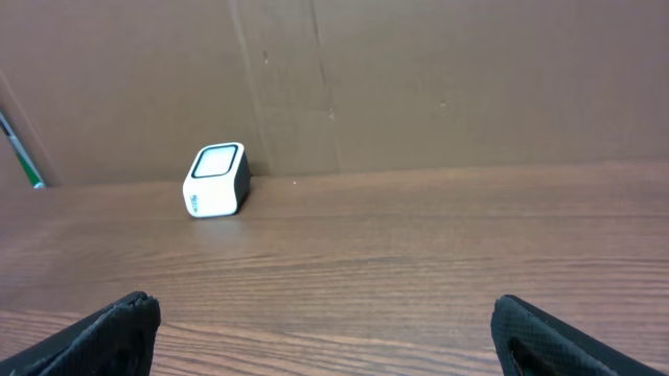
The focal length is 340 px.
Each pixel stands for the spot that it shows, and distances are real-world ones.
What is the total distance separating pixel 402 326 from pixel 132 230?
1.584 ft

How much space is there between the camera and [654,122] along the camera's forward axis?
49.9 cm

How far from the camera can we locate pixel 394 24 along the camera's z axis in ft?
1.714

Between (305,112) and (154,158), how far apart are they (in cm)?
39.2

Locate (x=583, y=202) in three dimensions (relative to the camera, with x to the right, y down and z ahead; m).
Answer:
(0.335, 0.021, 0.445)

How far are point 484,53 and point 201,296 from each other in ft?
1.703

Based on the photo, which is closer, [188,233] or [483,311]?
[483,311]

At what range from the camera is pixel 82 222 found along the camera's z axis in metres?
0.630

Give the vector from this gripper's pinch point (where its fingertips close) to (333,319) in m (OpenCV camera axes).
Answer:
(0.003, 0.095, 0.237)

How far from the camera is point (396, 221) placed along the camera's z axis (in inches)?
18.51

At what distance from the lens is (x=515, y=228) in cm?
41.7

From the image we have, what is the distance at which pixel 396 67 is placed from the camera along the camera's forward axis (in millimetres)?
551

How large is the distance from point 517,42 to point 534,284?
1.168ft

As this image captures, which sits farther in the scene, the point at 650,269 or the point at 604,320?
the point at 650,269

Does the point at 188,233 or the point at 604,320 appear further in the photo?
the point at 188,233

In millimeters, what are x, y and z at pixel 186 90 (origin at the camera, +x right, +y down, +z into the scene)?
(-286, -190, 667)

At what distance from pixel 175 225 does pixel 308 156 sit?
26.9 centimetres

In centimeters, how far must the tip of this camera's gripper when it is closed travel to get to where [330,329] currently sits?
24.8

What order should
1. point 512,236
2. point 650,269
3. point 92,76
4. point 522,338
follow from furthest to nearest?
point 92,76, point 512,236, point 650,269, point 522,338

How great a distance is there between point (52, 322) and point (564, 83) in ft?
2.464

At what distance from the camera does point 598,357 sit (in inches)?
2.41

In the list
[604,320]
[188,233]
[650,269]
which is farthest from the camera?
[188,233]

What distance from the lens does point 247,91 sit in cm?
63.4

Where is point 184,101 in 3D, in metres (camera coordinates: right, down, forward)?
(-0.295, -0.171, 0.680)

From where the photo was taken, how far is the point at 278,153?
0.678 m

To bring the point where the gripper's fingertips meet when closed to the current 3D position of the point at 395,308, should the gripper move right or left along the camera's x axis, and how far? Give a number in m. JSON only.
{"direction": "right", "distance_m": 0.063}

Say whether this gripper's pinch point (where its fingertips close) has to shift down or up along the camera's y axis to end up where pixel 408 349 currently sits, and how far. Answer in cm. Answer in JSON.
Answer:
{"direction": "down", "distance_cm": 10.5}
